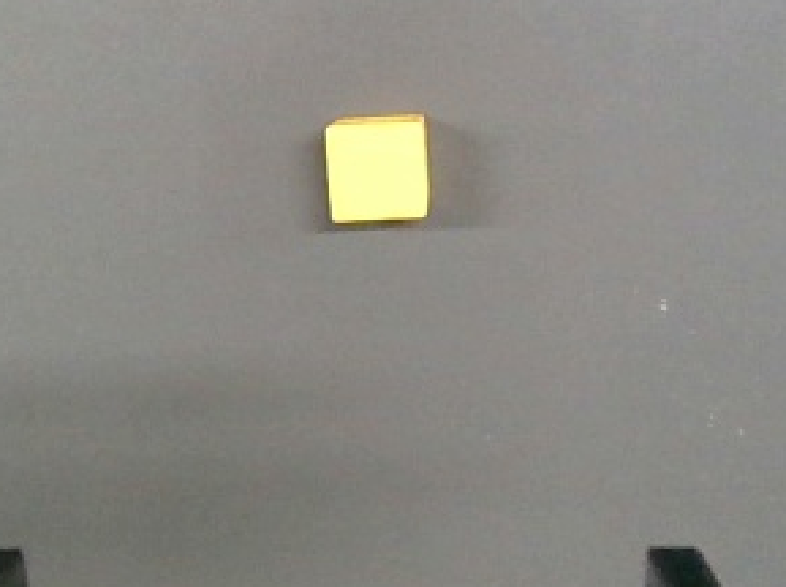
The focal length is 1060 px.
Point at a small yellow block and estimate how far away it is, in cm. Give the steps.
Position in the image: (373, 156)
Opposite edges: (378, 118), (378, 221)
Span in pixels = 221 - 118 = 103 px
Actual span ≈ 5.3 cm
Depth = focal length · actual span / span in pixels = 1060 · 5.3 / 103 = 54.5 cm
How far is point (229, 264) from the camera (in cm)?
60.6
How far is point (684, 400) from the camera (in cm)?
60.4
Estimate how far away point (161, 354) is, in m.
0.62
